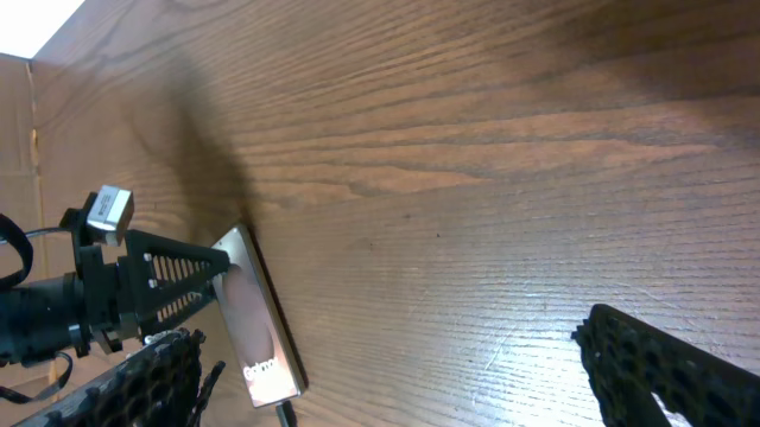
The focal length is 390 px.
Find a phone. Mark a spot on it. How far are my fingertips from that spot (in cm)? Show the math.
Where the fingertips would meet: at (375, 352), depth ≈ 9.5 cm
Phone: at (263, 345), depth ≈ 34.2 cm
Forward = object depth - fingertip depth = 34.2 - 9.5 = 24.7 cm
Right of the fingertips ≈ -10.1 cm
Down from the fingertips ≈ 8.5 cm
Straight-line distance = sqrt(forward^2 + right^2 + down^2) = sqrt(24.7^2 + (-10.1)^2 + 8.5^2) = 28.0 cm
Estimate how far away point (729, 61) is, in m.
0.16
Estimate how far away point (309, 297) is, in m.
0.32
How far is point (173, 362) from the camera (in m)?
0.09
